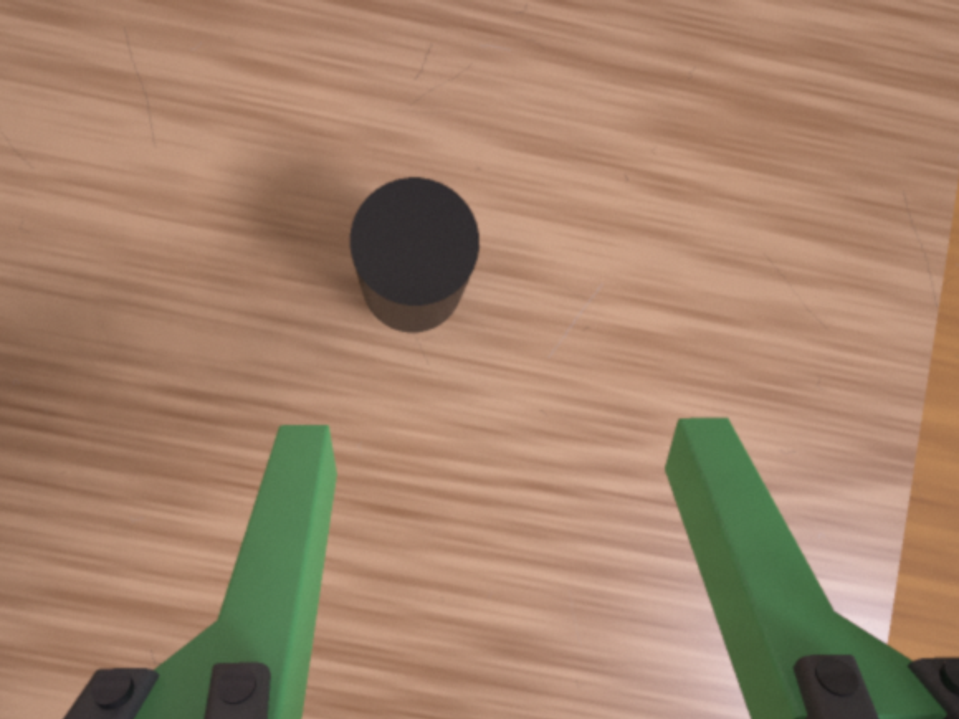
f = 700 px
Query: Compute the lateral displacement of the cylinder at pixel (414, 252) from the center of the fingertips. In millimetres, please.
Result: 17 mm to the left.
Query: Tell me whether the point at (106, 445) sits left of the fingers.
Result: Yes.
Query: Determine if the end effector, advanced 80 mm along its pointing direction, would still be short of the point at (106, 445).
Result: No.
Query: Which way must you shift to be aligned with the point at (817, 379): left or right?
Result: Right.
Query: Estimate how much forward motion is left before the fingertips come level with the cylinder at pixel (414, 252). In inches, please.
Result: 2.6 in.
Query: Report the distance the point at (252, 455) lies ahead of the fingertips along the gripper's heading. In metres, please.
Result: 0.066 m.
